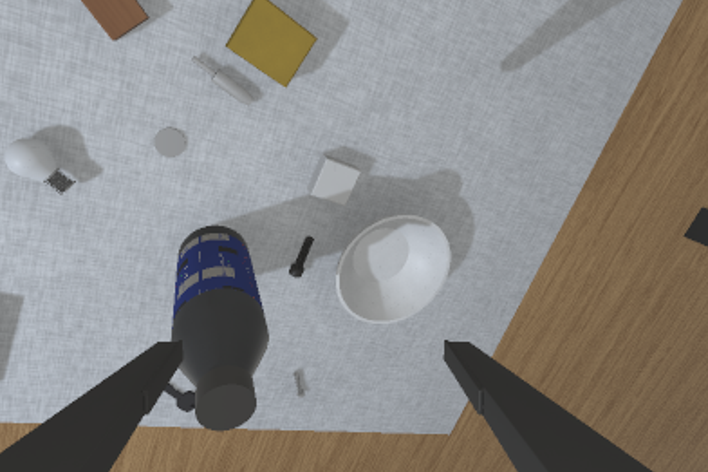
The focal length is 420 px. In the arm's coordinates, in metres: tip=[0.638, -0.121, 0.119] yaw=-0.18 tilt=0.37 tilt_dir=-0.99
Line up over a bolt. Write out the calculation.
Bolt: at (302, 255)
Spot straight below the gripper: (247, 171)
Gap right in the image ~ 0.042 m
Gap up in the image ~ -0.077 m
Image right, in the arm's axes = (cos(yaw), sin(yaw)) = (cos(-0.18), sin(-0.18)) = (0.984, -0.179)
Image up, in the arm's axes = (-sin(yaw), cos(yaw)) = (0.179, 0.984)
Move = gap right * image right + gap up * image up = 0.042 * (0.984, -0.179) + (-0.077) * (0.179, 0.984) = (0.028, -0.083) m
New position = tip + move = (0.638, -0.121) + (0.028, -0.083) = (0.666, -0.204) m
Distance to move = sqrt(0.028**2 + (-0.083)**2) = 0.088 m
Already lined up (within 0.02 m)? 0.088 >= 0.02, so no
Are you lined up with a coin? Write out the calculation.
Coin: at (170, 141)
Spot straight below the gripper: (247, 171)
Gap right in the image ~ -0.055 m
Gap up in the image ~ 0.028 m
Image right, in the arm's axes = (cos(yaw), sin(yaw)) = (cos(-0.18), sin(-0.18)) = (0.984, -0.179)
Image up, in the arm's axes = (-sin(yaw), cos(yaw)) = (0.179, 0.984)
Move = gap right * image right + gap up * image up = -0.055 * (0.984, -0.179) + 0.028 * (0.179, 0.984) = (-0.049, 0.037) m
New position = tip + move = (0.638, -0.121) + (-0.049, 0.037) = (0.589, -0.084) m
Distance to move = sqrt((-0.049)**2 + 0.037**2) = 0.061 m
Lined up (within 0.02 m)? 0.061 >= 0.02, so no
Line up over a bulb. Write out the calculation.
Bulb: at (37, 163)
Spot straight below the gripper: (247, 171)
Gap right in the image ~ -0.135 m
Gap up in the image ~ 0.023 m
Image right, in the arm's axes = (cos(yaw), sin(yaw)) = (cos(-0.18), sin(-0.18)) = (0.984, -0.179)
Image up, in the arm's axes = (-sin(yaw), cos(yaw)) = (0.179, 0.984)
Move = gap right * image right + gap up * image up = -0.135 * (0.984, -0.179) + 0.023 * (0.179, 0.984) = (-0.129, 0.047) m
New position = tip + move = (0.638, -0.121) + (-0.129, 0.047) = (0.509, -0.074) m
Distance to move = sqrt((-0.129)**2 + 0.047**2) = 0.137 m
Already lined up (within 0.02 m)? 0.137 >= 0.02, so no
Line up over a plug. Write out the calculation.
Plug: at (226, 84)
Spot straight below the gripper: (247, 171)
Gap right in the image ~ -0.011 m
Gap up in the image ~ 0.068 m
Image right, in the arm's axes = (cos(yaw), sin(yaw)) = (cos(-0.18), sin(-0.18)) = (0.984, -0.179)
Image up, in the arm's axes = (-sin(yaw), cos(yaw)) = (0.179, 0.984)
Move = gap right * image right + gap up * image up = -0.011 * (0.984, -0.179) + 0.068 * (0.179, 0.984) = (0.001, 0.069) m
New position = tip + move = (0.638, -0.121) + (0.001, 0.069) = (0.639, -0.052) m
Distance to move = sqrt(0.001**2 + 0.069**2) = 0.069 m
Already lined up (within 0.02 m)? 0.069 >= 0.02, so no
